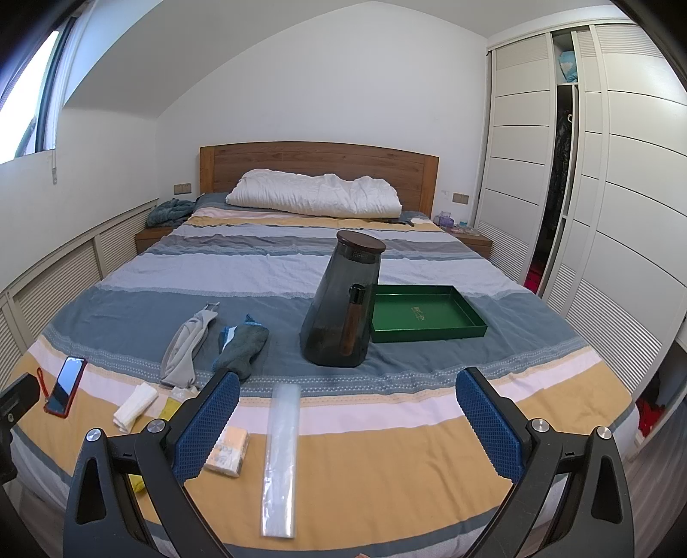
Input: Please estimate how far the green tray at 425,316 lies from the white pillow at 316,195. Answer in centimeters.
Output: 112.2cm
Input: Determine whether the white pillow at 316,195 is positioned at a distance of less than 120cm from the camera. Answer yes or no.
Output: no
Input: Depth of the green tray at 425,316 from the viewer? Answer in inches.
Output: 24.4in
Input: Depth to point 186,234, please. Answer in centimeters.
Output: 100.8cm
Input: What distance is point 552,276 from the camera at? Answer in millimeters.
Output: 1419mm
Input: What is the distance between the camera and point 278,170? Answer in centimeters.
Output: 169.2cm
